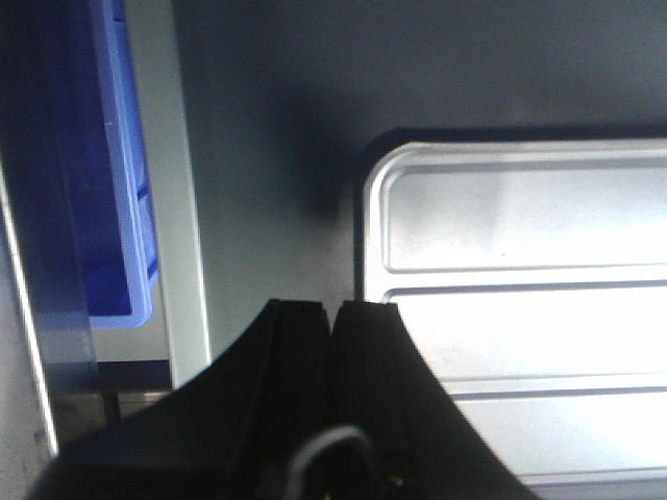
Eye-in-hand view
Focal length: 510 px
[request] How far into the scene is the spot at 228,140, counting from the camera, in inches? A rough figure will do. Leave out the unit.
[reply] 6
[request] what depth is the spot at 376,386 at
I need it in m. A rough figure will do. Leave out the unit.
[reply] 0.09
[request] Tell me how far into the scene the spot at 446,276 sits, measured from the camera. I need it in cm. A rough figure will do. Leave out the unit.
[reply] 17
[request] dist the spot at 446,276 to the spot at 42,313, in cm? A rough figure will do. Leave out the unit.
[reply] 13
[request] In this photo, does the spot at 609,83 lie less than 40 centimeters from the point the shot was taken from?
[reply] Yes
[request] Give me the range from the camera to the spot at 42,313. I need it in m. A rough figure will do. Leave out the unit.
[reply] 0.17
